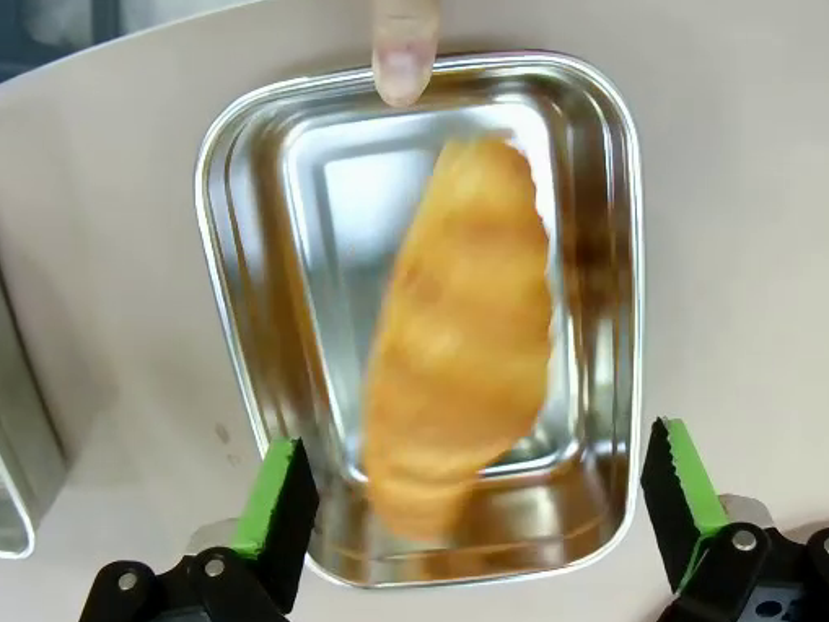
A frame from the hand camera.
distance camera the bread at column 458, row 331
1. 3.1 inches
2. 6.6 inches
2
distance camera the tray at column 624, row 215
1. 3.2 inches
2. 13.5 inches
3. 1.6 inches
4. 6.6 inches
4
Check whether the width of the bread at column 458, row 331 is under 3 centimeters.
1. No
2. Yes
1
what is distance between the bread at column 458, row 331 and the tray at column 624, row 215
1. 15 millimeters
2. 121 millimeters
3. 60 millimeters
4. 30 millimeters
3
